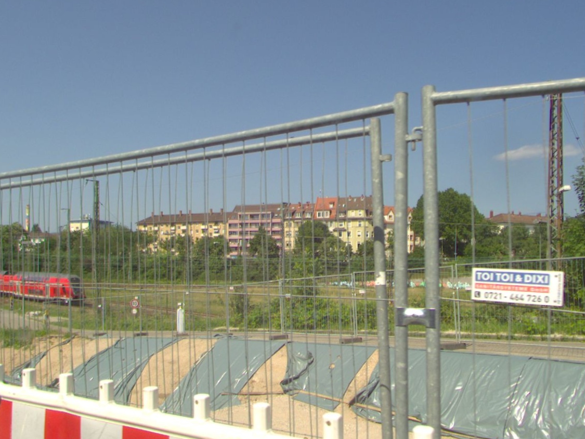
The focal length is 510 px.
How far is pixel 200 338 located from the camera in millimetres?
19371

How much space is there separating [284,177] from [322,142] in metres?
0.22

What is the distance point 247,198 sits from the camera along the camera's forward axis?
6.33 feet

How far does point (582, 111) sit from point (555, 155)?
91.0 feet

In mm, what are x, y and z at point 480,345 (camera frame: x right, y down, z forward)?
(4931, 3194, 13326)

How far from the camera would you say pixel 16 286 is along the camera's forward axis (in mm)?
2726

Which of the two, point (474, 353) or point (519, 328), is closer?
point (474, 353)

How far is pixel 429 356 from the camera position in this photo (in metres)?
11.7

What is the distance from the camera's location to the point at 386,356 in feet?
40.5

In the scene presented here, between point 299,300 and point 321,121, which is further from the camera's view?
point 299,300

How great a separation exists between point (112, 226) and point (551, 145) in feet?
89.0

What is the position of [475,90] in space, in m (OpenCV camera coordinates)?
(0.47, -0.32, 1.35)

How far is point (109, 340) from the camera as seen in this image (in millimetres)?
23469

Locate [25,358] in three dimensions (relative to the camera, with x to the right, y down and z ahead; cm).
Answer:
(-1268, 631, 2355)

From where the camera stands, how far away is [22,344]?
83.9 feet

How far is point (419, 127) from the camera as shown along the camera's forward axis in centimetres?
168

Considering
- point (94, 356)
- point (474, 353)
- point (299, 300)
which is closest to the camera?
point (474, 353)

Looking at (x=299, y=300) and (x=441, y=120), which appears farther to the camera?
(x=299, y=300)

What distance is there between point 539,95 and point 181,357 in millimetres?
18657

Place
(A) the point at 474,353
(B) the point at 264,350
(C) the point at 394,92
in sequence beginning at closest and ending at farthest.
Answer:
(C) the point at 394,92, (A) the point at 474,353, (B) the point at 264,350

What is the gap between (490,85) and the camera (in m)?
1.33

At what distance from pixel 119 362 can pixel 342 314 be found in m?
9.58

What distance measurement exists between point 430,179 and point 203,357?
56.3ft
